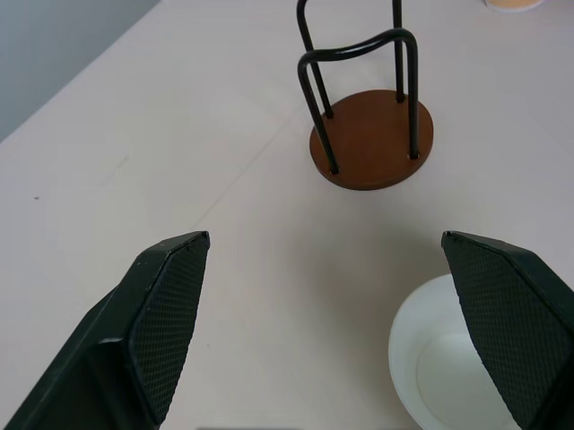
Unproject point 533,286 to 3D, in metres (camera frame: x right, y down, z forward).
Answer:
(0.047, 0.013, 0.067)

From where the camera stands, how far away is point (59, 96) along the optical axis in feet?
1.834

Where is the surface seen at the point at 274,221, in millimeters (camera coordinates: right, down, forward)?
(-11, 5, 310)

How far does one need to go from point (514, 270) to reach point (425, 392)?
0.549 ft

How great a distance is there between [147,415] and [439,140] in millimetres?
290

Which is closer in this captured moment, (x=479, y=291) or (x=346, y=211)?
(x=479, y=291)

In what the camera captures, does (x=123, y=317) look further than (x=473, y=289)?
No

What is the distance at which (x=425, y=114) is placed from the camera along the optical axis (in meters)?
0.300

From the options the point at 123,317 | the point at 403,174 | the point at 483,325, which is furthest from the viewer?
the point at 403,174

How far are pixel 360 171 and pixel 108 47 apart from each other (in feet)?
1.705

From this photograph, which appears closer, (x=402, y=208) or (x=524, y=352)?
(x=524, y=352)

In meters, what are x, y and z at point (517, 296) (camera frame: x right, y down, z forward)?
(0.046, 0.016, 0.070)

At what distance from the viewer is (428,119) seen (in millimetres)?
297

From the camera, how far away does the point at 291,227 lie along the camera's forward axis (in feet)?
0.987

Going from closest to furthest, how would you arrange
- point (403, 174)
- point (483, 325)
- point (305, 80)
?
point (483, 325) < point (305, 80) < point (403, 174)

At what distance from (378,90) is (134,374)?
32.7 cm

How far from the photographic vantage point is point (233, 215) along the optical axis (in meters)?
0.328

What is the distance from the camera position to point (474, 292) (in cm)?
8.7

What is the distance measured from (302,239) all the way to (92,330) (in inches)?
9.34

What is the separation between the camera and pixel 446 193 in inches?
10.56

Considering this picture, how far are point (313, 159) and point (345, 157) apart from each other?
2.9cm

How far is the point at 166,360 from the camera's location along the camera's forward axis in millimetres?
71

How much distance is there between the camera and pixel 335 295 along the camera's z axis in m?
0.259
